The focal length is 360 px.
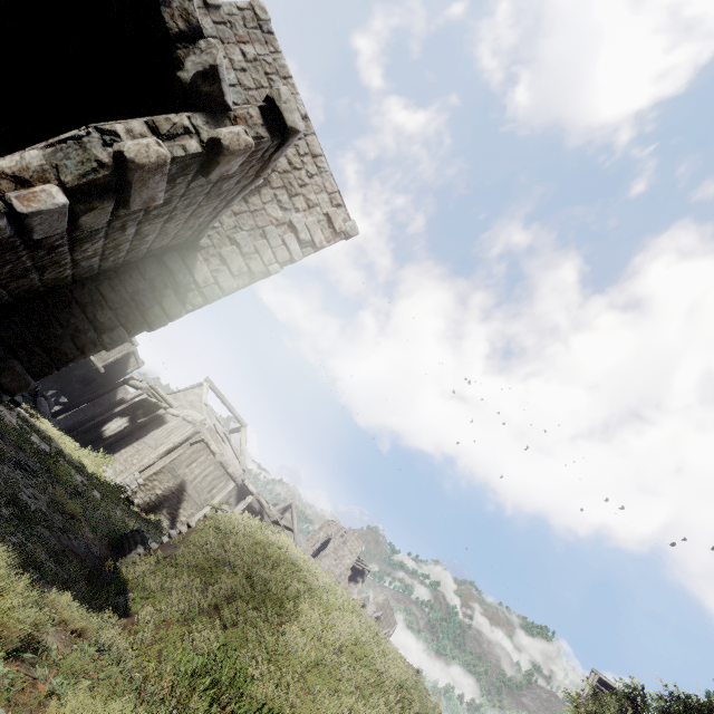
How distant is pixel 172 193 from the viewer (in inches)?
164

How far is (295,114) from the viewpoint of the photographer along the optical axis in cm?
396

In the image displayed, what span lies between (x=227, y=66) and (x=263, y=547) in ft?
37.3

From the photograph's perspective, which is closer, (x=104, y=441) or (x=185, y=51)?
(x=185, y=51)

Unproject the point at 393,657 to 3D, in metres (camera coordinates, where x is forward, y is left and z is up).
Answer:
(7.68, -0.78, -6.46)

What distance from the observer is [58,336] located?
21.3ft

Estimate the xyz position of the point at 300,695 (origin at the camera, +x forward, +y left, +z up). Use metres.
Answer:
(4.89, 0.77, -4.64)

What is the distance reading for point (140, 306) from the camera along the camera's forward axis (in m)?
7.29

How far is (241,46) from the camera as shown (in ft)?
28.3

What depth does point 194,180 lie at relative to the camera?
13.4 feet

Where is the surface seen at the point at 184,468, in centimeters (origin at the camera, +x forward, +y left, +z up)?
(2109, 1018, -656)

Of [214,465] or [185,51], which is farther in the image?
[214,465]

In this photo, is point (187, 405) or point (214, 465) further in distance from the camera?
point (187, 405)

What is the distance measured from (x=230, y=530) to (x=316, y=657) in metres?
4.65

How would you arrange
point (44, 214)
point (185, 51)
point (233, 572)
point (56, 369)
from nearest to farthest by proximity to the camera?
point (44, 214) < point (185, 51) < point (56, 369) < point (233, 572)

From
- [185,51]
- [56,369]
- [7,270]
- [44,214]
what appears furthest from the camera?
[56,369]

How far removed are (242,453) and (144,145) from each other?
25.0 m

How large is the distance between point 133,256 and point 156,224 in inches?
70.7

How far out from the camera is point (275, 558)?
8305 mm

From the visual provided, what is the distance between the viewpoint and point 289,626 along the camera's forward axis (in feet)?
19.6

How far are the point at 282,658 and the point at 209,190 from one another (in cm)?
670

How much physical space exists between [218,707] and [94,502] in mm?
10896

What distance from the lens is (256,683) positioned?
4793 millimetres
